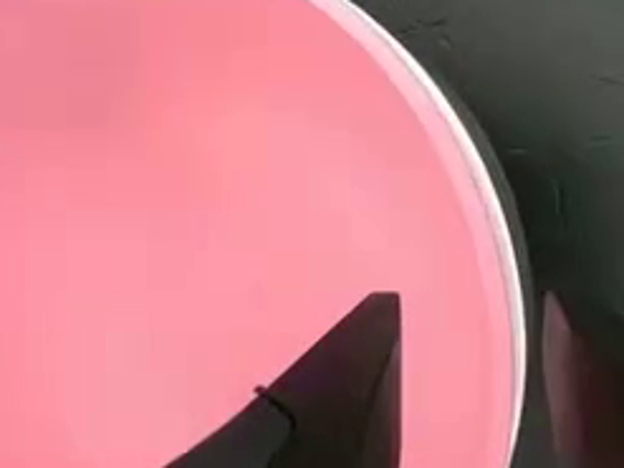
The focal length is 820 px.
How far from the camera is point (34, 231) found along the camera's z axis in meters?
0.21

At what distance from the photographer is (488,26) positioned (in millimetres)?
243

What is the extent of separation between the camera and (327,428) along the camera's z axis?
0.07 metres

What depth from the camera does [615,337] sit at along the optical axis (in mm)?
86

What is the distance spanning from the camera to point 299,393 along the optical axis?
0.08 m

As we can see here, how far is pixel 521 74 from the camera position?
242mm

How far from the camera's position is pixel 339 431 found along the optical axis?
0.07 metres

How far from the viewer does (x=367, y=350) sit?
8.6 centimetres

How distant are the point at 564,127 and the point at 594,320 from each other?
0.16m

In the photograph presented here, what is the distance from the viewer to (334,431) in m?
0.07

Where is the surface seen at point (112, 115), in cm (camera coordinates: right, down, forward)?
(-4.6, -2.8, 19.5)

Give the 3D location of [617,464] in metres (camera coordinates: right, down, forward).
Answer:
(0.030, 0.023, 0.079)

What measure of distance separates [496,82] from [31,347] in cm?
15.0

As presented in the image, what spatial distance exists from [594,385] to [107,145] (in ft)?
0.48

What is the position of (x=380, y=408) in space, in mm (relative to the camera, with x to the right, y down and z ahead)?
(7, 16, 77)
